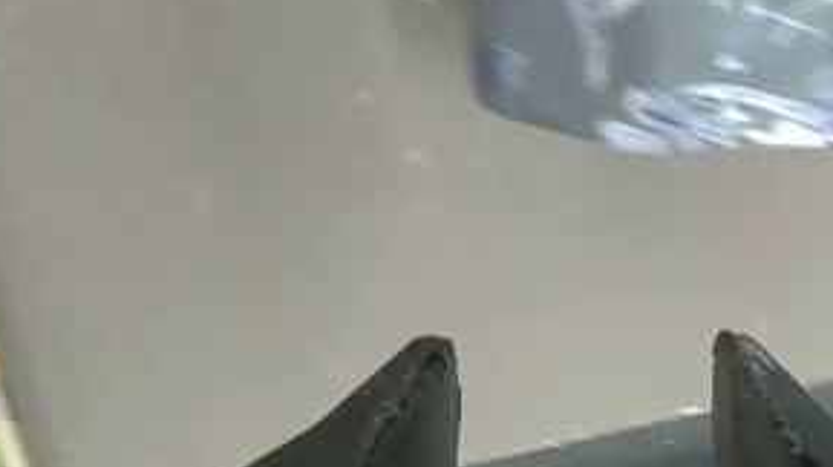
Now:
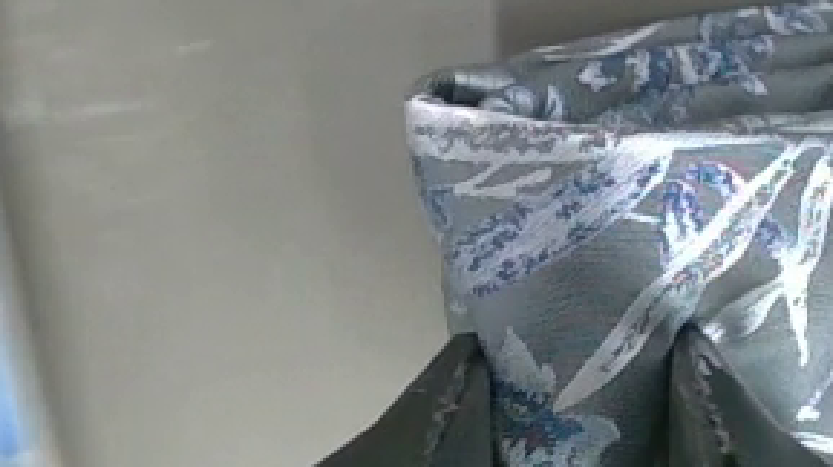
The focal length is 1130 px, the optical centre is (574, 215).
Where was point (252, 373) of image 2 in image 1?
[78, 29]
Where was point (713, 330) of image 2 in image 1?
moved
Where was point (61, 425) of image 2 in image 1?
out of view
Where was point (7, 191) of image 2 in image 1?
out of view
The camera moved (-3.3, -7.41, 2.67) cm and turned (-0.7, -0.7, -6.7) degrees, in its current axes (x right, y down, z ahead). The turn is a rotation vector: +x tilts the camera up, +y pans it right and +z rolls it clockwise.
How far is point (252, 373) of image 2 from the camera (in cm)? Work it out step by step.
In image 1: (78, 29)
Lens distortion: small
Without the rotation = (78, 29) rotated by (0.7, 0.7, 6.7) degrees = (119, -40)
Disparity in y = -40 - 373 = -413 px
Pixels from centre = -40 - 215 = -255 px
Depth = (focal length * move down - pixels from centre * move ahead) / disparity = (1130 * (-7.41) - (-255) * 2.67) / (-413) = (-8373.3 - (-680.85)) / (-413) = -7692.45 / (-413) = 18.6 cm
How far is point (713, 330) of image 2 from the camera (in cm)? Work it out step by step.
In image 1: it moved, so can't triangulate
Depth by eye ≈ 13.8 cm
